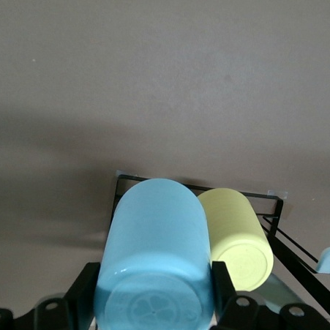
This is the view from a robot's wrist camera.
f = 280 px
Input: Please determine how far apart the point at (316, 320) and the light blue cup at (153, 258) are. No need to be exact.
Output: Measured point to point, the point at (316, 320) and the light blue cup at (153, 258) are 7 centimetres apart.
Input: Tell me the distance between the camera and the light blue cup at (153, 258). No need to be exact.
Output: The distance between the camera and the light blue cup at (153, 258) comes out to 13 centimetres.
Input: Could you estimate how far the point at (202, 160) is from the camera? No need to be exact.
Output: The estimated depth of the point at (202, 160) from the camera is 38 centimetres.
